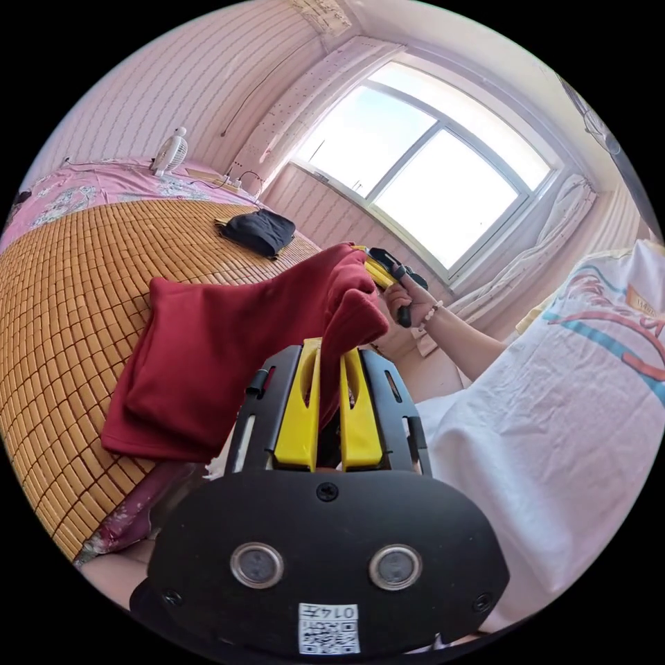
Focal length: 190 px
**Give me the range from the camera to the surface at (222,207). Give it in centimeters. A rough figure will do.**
Estimated at 71 cm.

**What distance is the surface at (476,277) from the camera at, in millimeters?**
Roughly 1310 mm.

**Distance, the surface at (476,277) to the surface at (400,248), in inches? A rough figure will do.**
I get 27 in.

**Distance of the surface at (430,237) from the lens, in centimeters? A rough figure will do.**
Around 145 cm.

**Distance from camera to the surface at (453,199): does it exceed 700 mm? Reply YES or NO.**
YES

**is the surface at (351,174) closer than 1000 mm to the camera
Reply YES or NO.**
NO

